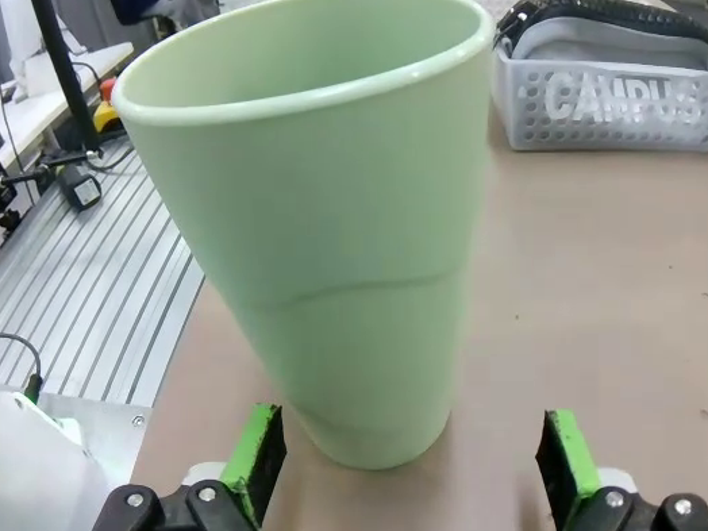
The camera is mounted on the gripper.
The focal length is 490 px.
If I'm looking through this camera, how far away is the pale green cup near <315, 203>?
0.085 m
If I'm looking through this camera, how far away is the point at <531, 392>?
0.202 m
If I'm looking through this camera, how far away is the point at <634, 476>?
0.163 m
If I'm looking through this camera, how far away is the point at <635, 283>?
0.236 m
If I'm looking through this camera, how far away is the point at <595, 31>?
0.291 m
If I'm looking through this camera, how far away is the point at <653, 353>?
0.203 m
